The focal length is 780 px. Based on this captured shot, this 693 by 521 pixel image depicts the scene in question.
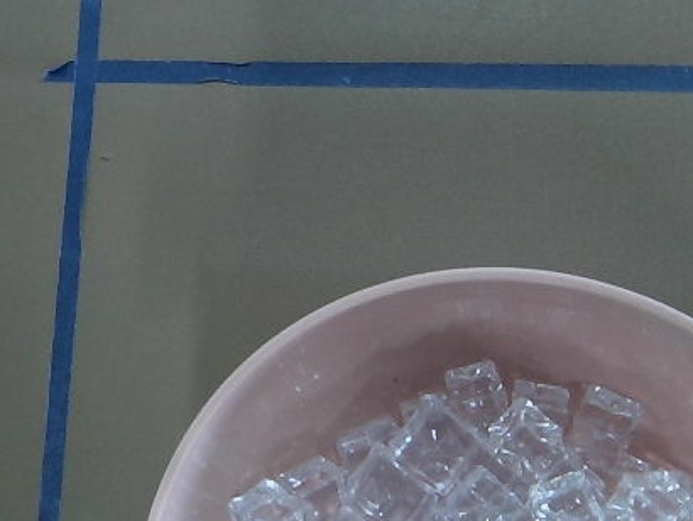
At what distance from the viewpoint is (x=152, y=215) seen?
33.1 cm

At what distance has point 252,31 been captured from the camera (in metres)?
0.332

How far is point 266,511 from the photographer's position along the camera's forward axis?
27.7 cm

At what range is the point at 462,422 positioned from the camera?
27.8 centimetres

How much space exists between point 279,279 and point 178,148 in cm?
7.2

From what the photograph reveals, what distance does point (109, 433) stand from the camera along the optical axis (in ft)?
1.072

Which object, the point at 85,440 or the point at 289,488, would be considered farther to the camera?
the point at 85,440

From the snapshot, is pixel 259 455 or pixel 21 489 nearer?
pixel 259 455

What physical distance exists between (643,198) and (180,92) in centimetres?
19.3

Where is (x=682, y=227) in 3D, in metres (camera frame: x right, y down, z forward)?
(0.128, -0.012, 0.314)

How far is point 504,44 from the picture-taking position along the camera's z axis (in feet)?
1.060

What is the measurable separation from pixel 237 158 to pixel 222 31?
0.055 metres

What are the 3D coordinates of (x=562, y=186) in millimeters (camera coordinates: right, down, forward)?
(84, -29, 318)

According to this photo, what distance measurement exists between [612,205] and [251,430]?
16.6 centimetres

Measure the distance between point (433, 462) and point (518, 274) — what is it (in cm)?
8.7

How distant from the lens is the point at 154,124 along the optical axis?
0.333 meters

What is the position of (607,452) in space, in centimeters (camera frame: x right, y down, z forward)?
(8.9, 6.6, 27.5)

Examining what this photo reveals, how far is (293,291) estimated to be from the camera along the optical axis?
324 millimetres

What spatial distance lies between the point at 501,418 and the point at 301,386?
7.2 centimetres

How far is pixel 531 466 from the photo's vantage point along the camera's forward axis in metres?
0.269

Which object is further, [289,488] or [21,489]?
[21,489]
